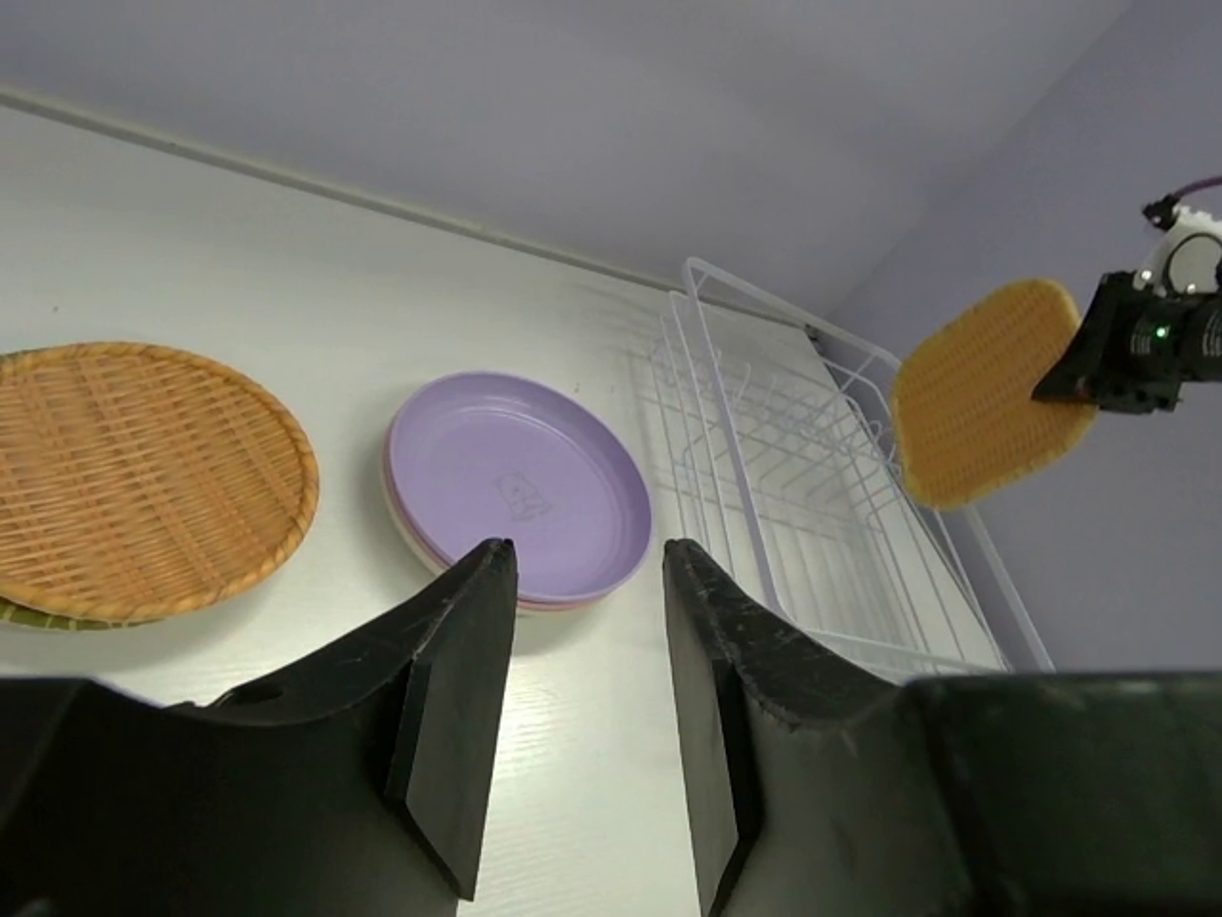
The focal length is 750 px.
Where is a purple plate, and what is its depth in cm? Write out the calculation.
Pixel: (493, 457)
Edges: (392, 425), (649, 547)
Size in pixels = sqrt((649 - 392)^2 + (547 - 425)^2) = 284 px
Actual size: about 19.8 cm
Depth = focal length * actual size / size in pixels = 750 * 19.8 / 284 = 52.3 cm
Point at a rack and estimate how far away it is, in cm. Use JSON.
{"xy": [787, 478], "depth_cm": 78.9}
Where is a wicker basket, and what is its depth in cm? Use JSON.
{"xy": [159, 478], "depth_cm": 40.7}
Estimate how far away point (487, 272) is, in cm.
72.5
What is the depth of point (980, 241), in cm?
91.0
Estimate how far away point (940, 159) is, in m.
0.91
